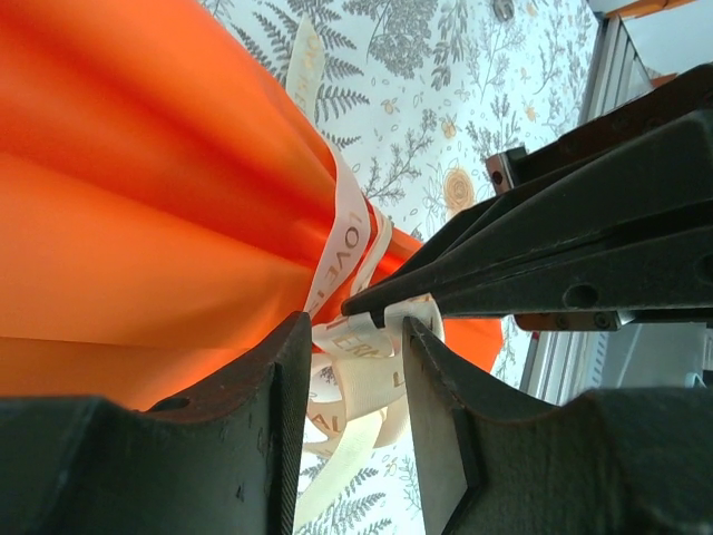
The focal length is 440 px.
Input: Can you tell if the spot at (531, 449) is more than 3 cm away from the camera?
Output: Yep.
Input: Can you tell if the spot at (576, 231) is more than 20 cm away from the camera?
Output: Nope.
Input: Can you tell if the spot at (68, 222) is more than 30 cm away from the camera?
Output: Nope.
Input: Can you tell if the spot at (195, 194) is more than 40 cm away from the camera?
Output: Nope.
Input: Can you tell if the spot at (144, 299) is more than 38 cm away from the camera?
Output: Nope.
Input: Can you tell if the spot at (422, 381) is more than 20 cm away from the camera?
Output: Nope.
